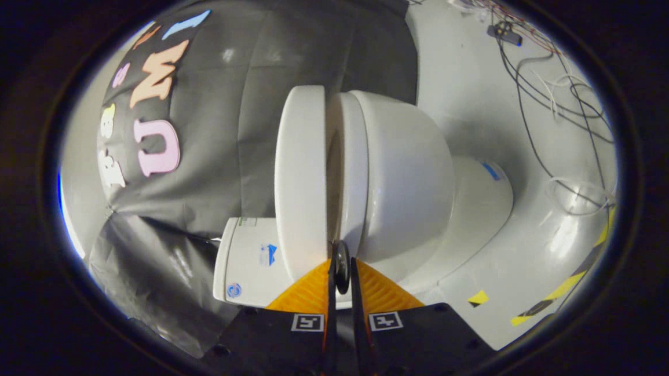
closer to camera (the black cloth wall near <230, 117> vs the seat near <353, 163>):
the seat
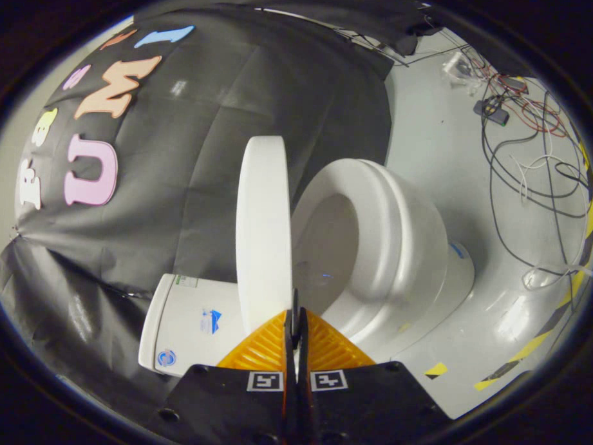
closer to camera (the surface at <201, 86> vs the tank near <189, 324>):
the tank near <189, 324>
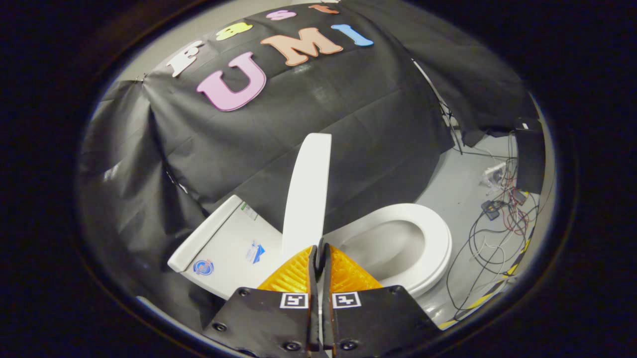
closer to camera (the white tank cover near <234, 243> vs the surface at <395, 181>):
the white tank cover near <234, 243>
